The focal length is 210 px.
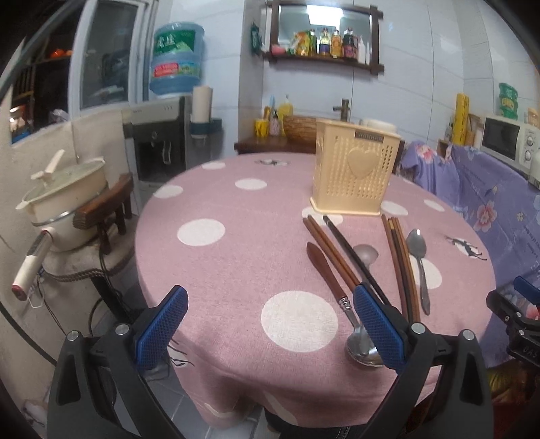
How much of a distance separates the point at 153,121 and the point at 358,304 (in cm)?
99.8

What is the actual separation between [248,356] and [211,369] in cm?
3.4

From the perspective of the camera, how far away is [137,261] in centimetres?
22.1

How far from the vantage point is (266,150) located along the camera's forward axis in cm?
93.8

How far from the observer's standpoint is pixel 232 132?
98.8 centimetres

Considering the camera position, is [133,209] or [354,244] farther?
[133,209]

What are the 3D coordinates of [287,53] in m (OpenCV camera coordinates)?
(0.101, -1.058, 0.939)

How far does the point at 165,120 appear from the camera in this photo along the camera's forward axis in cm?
72.6

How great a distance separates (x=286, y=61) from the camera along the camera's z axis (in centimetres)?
103.4

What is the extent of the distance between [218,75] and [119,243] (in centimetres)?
92.6

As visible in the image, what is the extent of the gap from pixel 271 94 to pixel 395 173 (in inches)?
36.40

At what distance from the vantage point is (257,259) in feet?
0.80

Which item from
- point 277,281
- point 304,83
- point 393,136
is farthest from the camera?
point 304,83

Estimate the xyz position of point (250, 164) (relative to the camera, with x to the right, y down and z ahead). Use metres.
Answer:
(-0.058, -0.183, 0.596)

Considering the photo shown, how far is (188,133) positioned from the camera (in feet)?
2.65

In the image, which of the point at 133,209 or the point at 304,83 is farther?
the point at 304,83

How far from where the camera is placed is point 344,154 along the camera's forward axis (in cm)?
29.4

